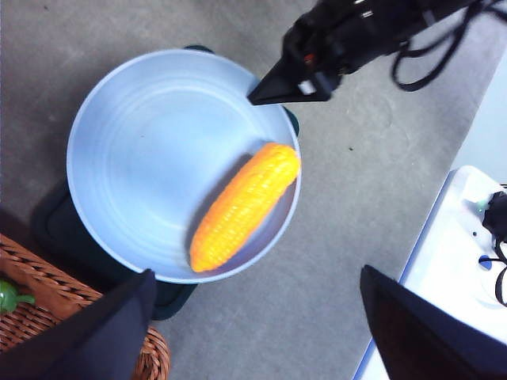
For the fingertips to meet the wicker basket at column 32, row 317, what sideways, vertical and forward/back shift is required?
A) 0.20 m left; 0.15 m up; 0.15 m forward
B) 0.20 m right; 0.15 m up; 0.15 m forward
C) 0.20 m right; 0.15 m down; 0.15 m forward
D) 0.20 m left; 0.15 m down; 0.15 m forward
Answer:
D
Checking alignment with the light-blue plate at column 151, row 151: does the arm go left or right?
A) right
B) left
Answer:
B
Project the fingertip-to-corn vector onto the approach axis: how long is it?
A) 0.10 m
B) 0.21 m
Answer:
B
